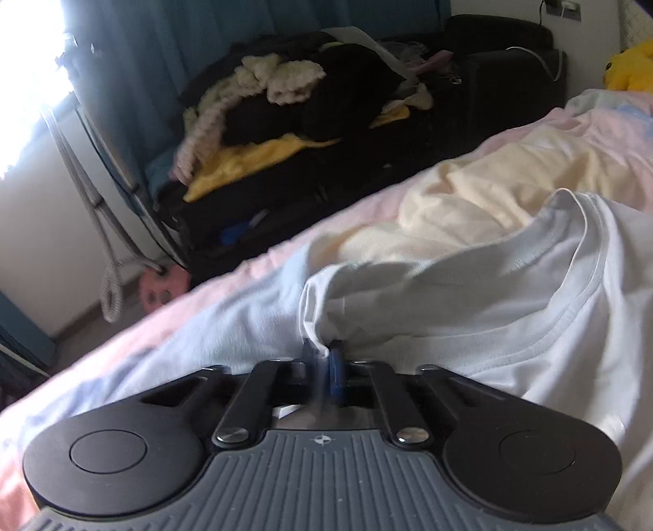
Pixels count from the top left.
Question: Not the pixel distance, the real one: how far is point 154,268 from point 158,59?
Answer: 752 mm

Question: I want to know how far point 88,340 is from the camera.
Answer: 1052 mm

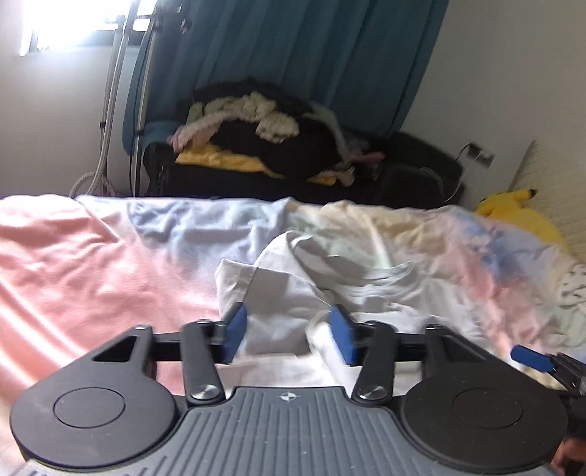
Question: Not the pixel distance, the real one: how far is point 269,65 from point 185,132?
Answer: 618 mm

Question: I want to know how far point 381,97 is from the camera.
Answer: 1621 mm

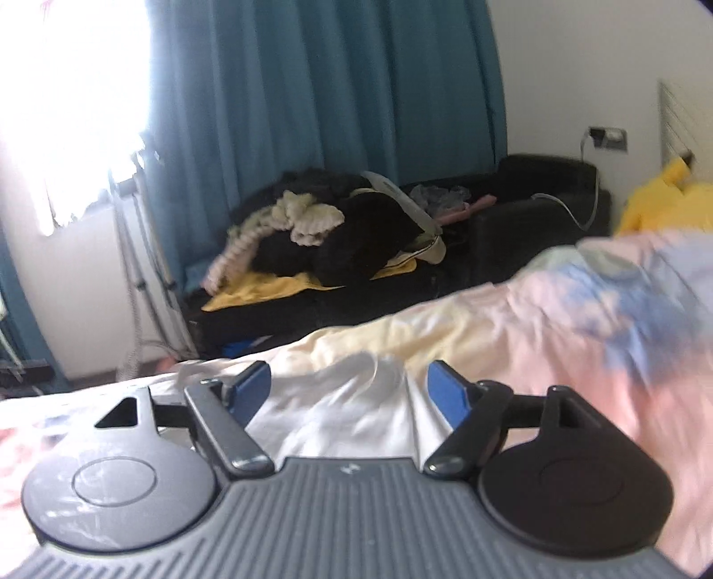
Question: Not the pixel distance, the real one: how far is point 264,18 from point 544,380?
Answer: 1497 mm

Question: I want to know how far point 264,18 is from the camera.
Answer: 1002 mm

